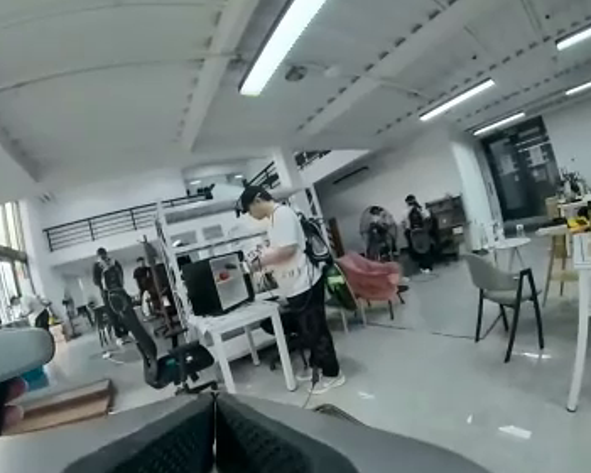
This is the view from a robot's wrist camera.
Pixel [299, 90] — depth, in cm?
approximately 288.5 centimeters
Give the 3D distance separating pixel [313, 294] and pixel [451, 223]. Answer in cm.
approximately 422.3 centimeters
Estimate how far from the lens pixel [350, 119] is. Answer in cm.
approximately 398.5 centimeters
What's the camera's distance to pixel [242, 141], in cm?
approximately 349.6 centimeters
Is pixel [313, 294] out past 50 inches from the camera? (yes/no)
yes
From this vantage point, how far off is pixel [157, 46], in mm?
approximately 1523 millimeters
